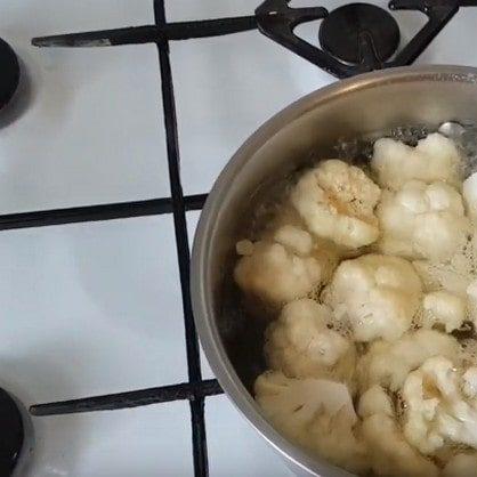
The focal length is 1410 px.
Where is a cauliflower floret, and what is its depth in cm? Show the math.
Position in the image: (313, 417)
Edges: (259, 376), (368, 462)
Span in the image = √((368 - 259)² + (462 - 376)²) = 139 px
True span ≈ 5.5 cm
Depth = focal length · true span / span in the image = 1410 · 5.5 / 139 = 55.8 cm
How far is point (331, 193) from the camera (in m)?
0.61
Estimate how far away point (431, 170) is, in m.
0.63
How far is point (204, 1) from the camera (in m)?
0.69
